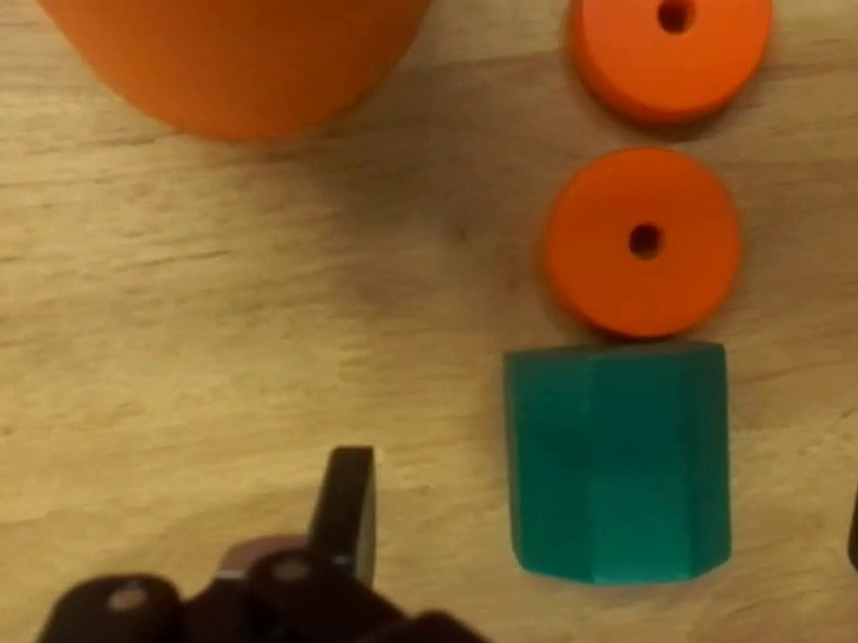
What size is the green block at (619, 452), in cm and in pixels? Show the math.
Physical size ~ 3.9 cm
Edge pixels: (614, 347), (626, 582)
Apparent size = sqrt((626 - 614)**2 + (582 - 347)**2) = 235 px
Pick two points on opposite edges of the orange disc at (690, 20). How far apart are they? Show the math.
Physical size ~ 3.7 cm
Edge pixels: (570, 20), (771, 20)
Apparent size = 771 - 570 = 201 px
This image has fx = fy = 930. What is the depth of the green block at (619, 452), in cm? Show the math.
Depth = focal length * physical size / apparent size = 930 * 3.9 / 235 = 15.4 cm
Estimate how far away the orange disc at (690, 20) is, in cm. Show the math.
Depth = focal length * physical size / apparent size = 930 * 3.7 / 201 = 17.1 cm
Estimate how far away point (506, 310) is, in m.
0.183
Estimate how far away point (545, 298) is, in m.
0.183
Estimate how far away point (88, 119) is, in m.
0.178
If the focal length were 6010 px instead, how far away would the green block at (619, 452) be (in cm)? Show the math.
Depth = focal length * physical size / apparent size = 6010 * 3.9 / 235 = 99.7 cm
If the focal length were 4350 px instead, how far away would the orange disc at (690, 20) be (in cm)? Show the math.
Depth = focal length * physical size / apparent size = 4350 * 3.7 / 201 = 80.1 cm
